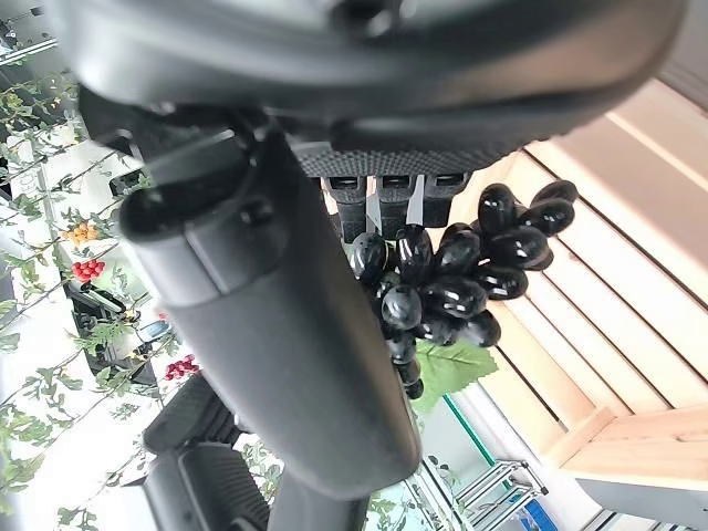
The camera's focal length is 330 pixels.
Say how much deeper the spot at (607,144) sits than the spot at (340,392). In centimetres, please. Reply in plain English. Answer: Looks like 17.5 centimeters.
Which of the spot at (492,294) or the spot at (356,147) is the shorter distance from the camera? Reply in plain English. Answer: It looks like the spot at (356,147) is nearer.
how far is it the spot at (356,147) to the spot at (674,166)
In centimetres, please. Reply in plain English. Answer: Best guess: 27.9 centimeters.
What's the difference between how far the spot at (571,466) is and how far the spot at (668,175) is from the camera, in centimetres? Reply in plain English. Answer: About 24.1 centimeters.
